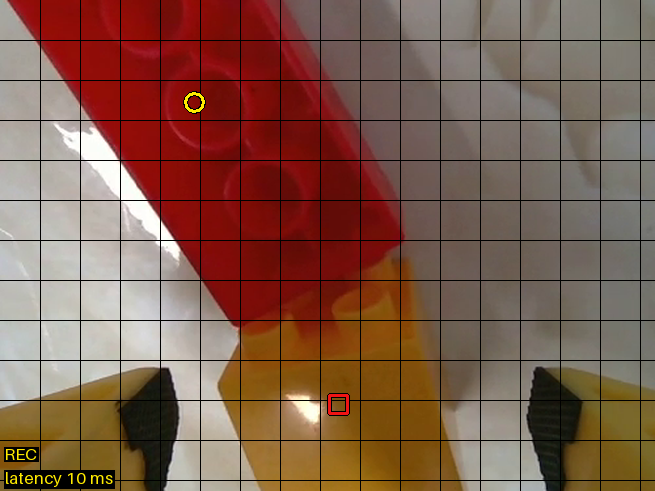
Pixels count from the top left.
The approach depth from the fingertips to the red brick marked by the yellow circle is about 0.5 centimeters.
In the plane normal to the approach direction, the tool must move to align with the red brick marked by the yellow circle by 2.4 centimeters left and 5.2 centimeters up.
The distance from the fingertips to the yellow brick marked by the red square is 1.6 centimeters.
